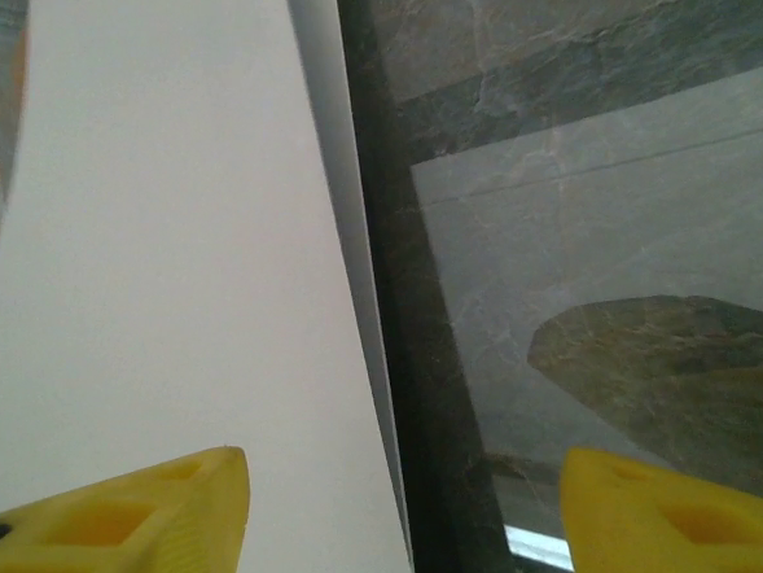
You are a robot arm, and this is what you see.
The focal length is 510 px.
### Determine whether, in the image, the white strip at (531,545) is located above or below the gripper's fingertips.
Below

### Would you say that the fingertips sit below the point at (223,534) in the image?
No

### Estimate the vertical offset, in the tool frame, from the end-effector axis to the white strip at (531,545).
Down 0.055 meters

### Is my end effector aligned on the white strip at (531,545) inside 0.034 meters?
No

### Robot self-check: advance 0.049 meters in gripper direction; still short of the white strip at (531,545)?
No

